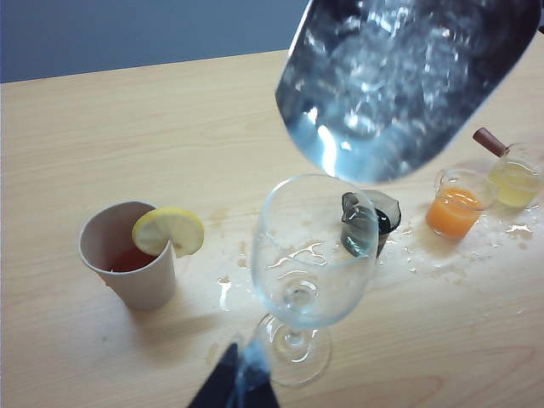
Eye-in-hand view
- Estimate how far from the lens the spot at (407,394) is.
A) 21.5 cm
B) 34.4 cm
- B
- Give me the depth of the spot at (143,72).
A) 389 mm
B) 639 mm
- B
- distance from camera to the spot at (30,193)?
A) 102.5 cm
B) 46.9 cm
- B
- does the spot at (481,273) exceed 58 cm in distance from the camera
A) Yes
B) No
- B
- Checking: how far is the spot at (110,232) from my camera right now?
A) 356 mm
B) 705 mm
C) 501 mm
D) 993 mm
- A
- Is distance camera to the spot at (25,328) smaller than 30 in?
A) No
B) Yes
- B
